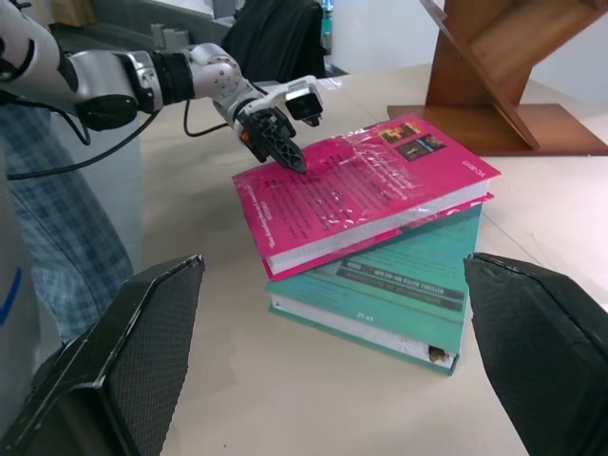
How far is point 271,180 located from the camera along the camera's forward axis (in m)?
0.428

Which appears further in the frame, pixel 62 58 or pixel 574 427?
pixel 62 58

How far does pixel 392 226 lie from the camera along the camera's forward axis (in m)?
0.359

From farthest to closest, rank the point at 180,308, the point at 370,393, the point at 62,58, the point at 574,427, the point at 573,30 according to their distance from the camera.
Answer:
1. the point at 573,30
2. the point at 62,58
3. the point at 370,393
4. the point at 180,308
5. the point at 574,427

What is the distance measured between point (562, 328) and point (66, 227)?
0.871m

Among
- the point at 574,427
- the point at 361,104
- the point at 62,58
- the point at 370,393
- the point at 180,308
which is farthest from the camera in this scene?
the point at 361,104

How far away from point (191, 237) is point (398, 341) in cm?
25.1

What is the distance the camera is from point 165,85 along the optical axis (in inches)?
16.95

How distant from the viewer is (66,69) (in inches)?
14.08

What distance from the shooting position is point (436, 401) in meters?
0.271

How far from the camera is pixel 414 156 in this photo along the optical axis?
0.421m

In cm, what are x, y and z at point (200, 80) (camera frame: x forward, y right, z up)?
(44.9, -11.7, 17.8)

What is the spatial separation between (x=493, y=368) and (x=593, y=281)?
354 mm

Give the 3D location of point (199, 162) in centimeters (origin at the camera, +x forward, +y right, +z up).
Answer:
(54.6, -14.5, 9.5)

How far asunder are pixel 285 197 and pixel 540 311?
33.8cm

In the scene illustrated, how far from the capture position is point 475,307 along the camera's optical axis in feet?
0.318

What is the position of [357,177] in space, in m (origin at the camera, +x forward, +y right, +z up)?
(0.407, 0.064, 0.055)

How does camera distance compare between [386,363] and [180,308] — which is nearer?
[180,308]

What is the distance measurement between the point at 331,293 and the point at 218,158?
30.8 centimetres

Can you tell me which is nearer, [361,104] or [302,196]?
[302,196]

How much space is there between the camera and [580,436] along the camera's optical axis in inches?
2.38

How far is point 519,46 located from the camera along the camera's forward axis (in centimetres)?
51.6
